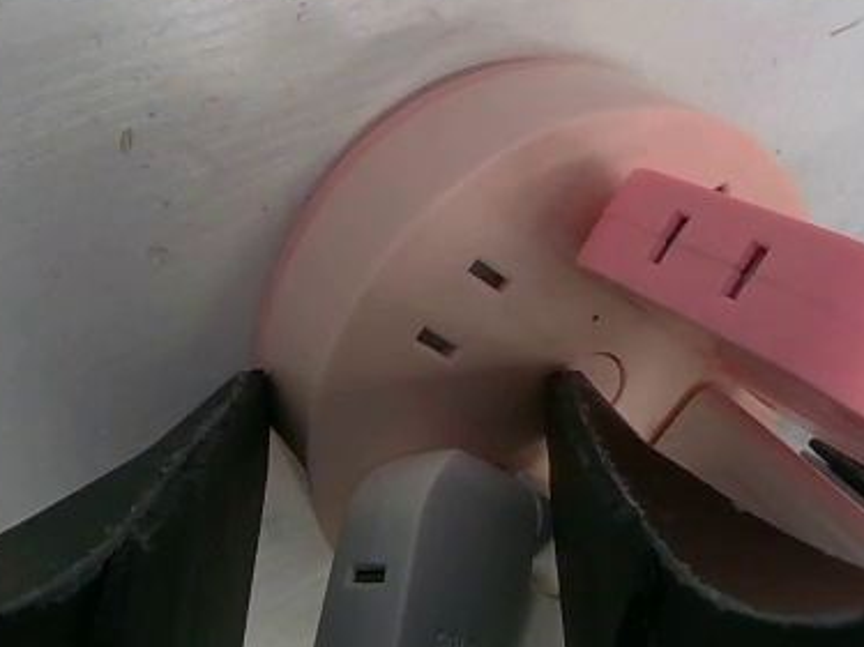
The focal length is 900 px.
<question>From the camera's view, would pushing the pink branch @ (837, 339) on its left side make it slide toward the grey branch @ (411, 615)?</question>
<answer>No.</answer>
<question>After releasing the pink branch @ (837, 339), which way in the camera image should the wrist move to get to the grey branch @ (411, 615), left or right?</question>
<answer>Left.</answer>
